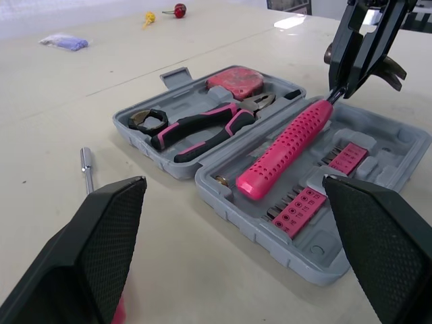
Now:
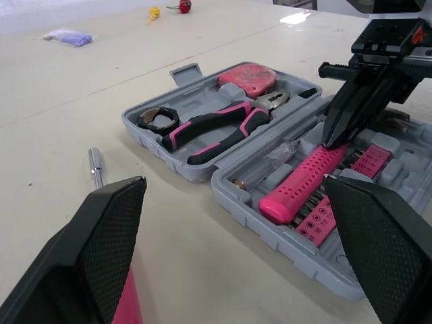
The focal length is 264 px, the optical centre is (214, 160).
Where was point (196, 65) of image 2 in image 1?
[185, 69]
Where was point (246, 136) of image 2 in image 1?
[231, 135]
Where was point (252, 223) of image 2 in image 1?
[231, 217]
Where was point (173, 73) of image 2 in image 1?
[164, 77]
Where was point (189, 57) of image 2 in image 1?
[181, 61]
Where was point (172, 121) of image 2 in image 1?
[161, 122]
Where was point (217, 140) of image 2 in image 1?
[203, 139]
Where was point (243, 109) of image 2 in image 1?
[229, 110]
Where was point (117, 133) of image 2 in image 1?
[108, 134]
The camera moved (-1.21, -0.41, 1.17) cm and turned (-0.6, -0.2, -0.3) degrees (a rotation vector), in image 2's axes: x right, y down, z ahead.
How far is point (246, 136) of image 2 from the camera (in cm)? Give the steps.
Same point in image 1: (231, 135)
Lens distortion: small
Without the rotation = (231, 135) rotated by (0.6, 0.2, 0.3) degrees = (232, 132)
Disparity in x = 232 - 246 = -14 px
Pixels from centre = 232 - 214 = 18 px
Depth = (focal length × move right - pixels from centre × move ahead) / disparity = (264 × (-1.21) - 18 × 1.17) / (-14) = (-319.44 - 21.06) / (-14) = -340.5 / (-14) = 24.3 cm
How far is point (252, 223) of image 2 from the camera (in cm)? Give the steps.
Same point in image 1: (231, 217)
Lens distortion: small
Without the rotation = (231, 217) rotated by (0.6, 0.2, 0.3) degrees = (232, 214)
Disparity in x = 232 - 252 = -20 px
Pixels from centre = 232 - 214 = 18 px
Depth = (focal length × move right - pixels from centre × move ahead) / disparity = (264 × (-1.21) - 18 × 1.17) / (-20) = (-319.44 - 21.06) / (-20) = -340.5 / (-20) = 17.0 cm
